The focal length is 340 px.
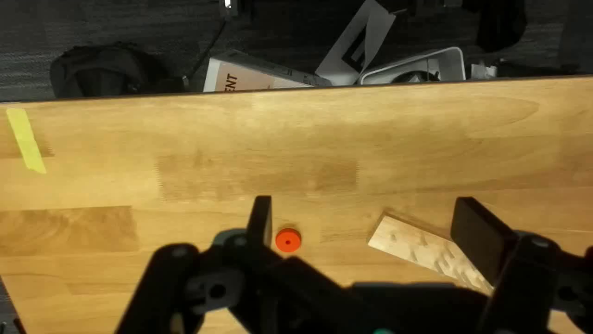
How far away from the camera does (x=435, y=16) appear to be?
119.7cm

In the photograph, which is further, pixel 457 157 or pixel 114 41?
pixel 114 41

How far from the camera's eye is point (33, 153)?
45.8 cm

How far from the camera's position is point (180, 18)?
1.206m

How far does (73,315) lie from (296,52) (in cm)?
101.6

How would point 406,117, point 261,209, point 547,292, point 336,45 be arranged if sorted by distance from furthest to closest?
point 336,45, point 406,117, point 261,209, point 547,292

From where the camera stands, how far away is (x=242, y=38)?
1.225m

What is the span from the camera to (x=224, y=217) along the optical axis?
0.489m

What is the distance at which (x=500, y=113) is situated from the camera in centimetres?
43.0

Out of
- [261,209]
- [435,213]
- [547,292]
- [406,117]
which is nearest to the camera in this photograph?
[547,292]

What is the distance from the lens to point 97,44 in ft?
4.078

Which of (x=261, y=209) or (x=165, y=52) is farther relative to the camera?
(x=165, y=52)

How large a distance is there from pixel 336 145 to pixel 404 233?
6.43 inches

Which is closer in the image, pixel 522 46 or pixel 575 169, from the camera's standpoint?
pixel 575 169

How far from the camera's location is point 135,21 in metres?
1.212

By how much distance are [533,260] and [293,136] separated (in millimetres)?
358

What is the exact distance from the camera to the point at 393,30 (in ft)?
3.974

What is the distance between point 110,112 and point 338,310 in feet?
1.473

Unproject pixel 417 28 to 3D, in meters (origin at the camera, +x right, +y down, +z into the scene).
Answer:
(0.425, -0.500, 1.210)

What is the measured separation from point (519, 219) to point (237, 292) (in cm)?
50.1

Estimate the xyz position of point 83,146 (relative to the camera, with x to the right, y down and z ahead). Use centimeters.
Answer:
(-28.5, -3.0, 45.3)

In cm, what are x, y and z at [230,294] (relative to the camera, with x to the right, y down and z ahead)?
(-2.3, 4.3, 11.6)

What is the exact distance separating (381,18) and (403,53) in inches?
5.85
